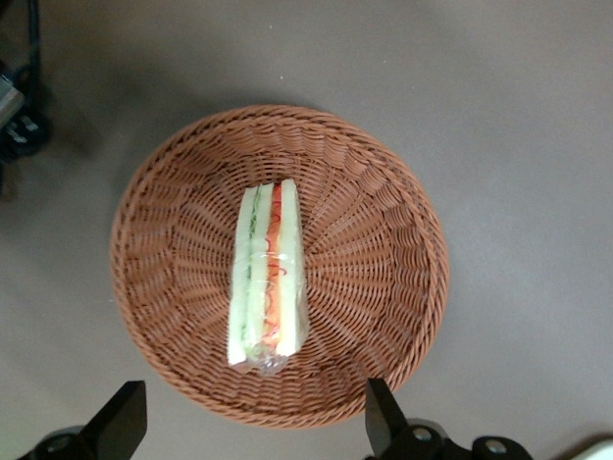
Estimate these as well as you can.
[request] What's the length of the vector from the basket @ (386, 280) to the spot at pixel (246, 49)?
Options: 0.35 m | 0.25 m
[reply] 0.25 m
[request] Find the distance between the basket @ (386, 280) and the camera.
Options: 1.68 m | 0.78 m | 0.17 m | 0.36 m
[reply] 0.36 m
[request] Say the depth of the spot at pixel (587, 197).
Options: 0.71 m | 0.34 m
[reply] 0.34 m
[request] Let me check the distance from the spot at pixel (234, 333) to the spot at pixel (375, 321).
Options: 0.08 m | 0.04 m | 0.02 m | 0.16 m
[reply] 0.16 m
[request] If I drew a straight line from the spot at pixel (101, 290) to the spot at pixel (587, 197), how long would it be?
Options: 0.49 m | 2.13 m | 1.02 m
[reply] 0.49 m
